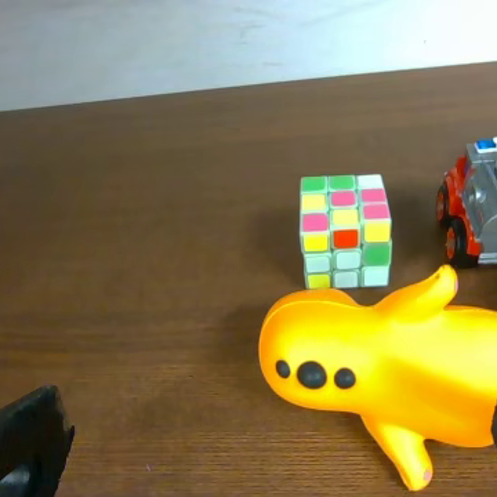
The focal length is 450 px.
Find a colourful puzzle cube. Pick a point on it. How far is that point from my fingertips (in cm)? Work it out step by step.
Where the fingertips would meet: pixel (281, 408), depth ≈ 9.5 cm
Colourful puzzle cube: pixel (344, 200), depth ≈ 28.9 cm
Forward = object depth - fingertip depth = 28.9 - 9.5 = 19.4 cm
Right of the fingertips ≈ 3.8 cm
Down from the fingertips ≈ -6.5 cm
Straight-line distance = √(forward² + right² + down²) = √(19.4² + 3.8² + (-6.5)²) = 20.8 cm
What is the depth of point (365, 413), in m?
0.215
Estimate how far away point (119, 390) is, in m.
0.271
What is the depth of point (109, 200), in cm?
42.5
